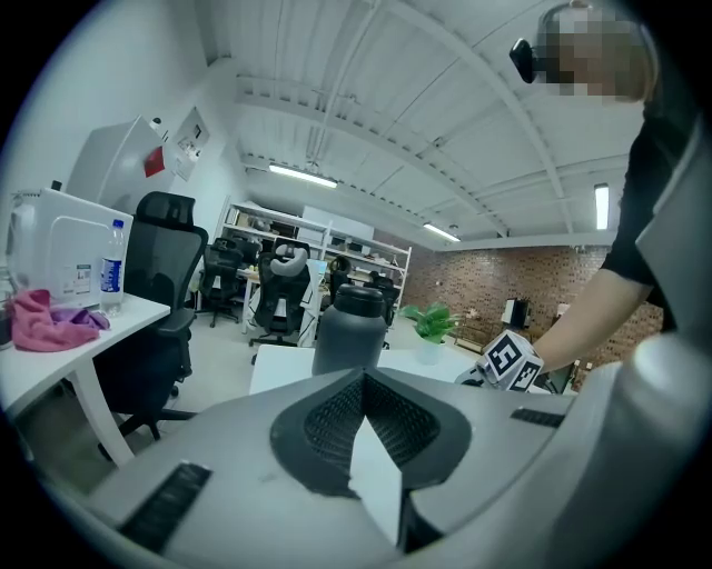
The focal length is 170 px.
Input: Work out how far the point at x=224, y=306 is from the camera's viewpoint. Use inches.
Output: 87.1
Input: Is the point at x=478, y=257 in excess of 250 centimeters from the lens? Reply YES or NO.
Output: YES
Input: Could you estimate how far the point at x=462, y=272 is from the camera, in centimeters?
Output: 421.0
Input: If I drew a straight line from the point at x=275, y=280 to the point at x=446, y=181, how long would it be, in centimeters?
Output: 285.8
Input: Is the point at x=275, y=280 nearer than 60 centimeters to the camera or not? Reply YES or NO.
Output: NO
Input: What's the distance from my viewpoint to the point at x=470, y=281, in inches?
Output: 156.0
